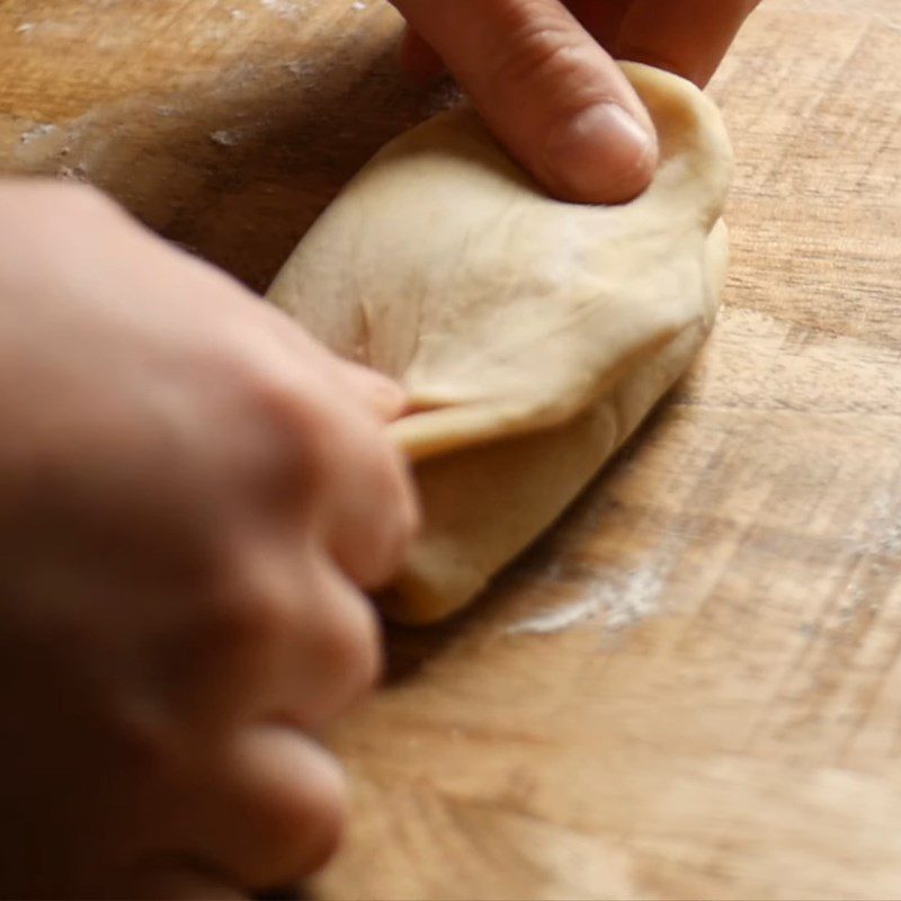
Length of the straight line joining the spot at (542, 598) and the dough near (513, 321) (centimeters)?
About 5.1 cm.

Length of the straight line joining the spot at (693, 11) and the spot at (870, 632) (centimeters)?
About 14.5 cm.

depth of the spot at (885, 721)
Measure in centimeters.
Somewhere near 34.6 cm.

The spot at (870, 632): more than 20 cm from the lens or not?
yep

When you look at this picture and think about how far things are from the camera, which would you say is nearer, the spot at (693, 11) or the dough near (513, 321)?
the dough near (513, 321)

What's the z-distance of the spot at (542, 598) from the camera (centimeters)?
Roughly 36.8 cm.

